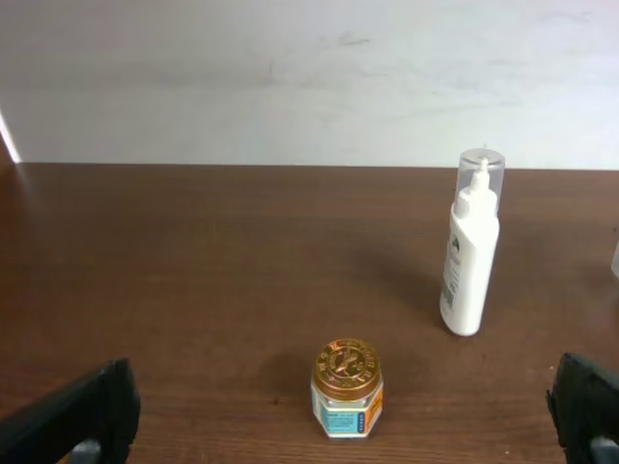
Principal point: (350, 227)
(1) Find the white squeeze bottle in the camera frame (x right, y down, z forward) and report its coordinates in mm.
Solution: (85, 0, 296)
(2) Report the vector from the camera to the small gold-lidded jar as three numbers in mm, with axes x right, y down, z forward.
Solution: (-3, 91, 247)
